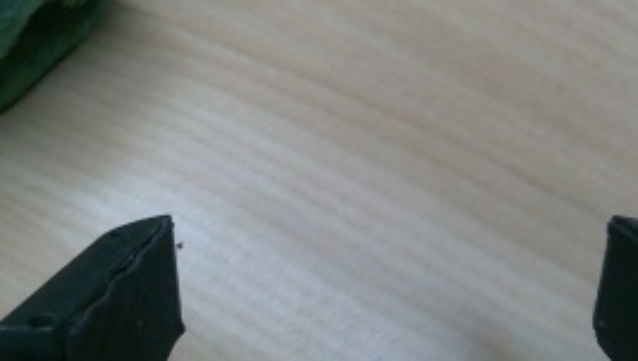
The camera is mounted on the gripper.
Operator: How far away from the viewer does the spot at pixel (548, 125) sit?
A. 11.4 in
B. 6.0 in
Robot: B
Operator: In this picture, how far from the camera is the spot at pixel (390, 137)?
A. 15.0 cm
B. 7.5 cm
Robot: A
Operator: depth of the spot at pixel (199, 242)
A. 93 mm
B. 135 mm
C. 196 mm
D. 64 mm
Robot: B
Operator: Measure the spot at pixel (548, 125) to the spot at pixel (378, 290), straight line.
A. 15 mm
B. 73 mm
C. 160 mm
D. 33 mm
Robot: B
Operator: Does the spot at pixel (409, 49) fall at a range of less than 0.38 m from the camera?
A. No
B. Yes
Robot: B
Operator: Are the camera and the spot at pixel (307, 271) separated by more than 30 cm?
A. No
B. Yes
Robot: A
